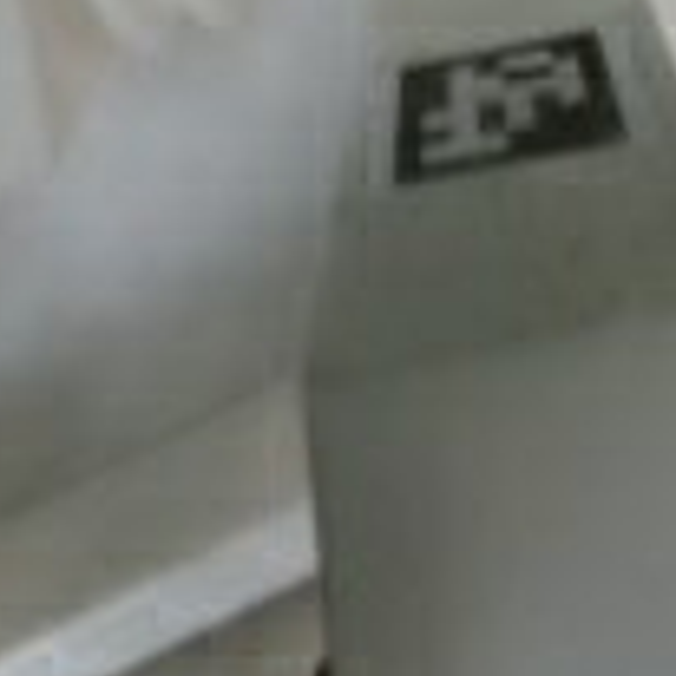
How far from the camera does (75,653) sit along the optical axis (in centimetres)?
15.7

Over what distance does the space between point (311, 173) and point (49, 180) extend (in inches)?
1.59

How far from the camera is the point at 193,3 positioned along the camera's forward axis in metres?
0.14

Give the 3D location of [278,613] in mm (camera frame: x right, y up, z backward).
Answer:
(-8, -22, -155)

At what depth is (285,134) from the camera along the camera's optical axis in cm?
16.2

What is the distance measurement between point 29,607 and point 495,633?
11.4 centimetres

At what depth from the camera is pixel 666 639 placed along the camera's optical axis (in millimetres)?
66

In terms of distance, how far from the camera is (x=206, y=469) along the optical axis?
16.7 cm

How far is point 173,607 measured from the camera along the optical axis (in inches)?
6.02

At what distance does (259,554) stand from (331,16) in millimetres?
46

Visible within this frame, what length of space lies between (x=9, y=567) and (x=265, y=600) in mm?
46

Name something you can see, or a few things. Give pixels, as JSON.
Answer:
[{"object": "leg", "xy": [554, 423]}]

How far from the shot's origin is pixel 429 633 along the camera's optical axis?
6.6 centimetres

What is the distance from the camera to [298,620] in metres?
0.15

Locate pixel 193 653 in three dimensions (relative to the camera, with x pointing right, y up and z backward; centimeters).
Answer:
(-2.1, -2.7, -16.3)
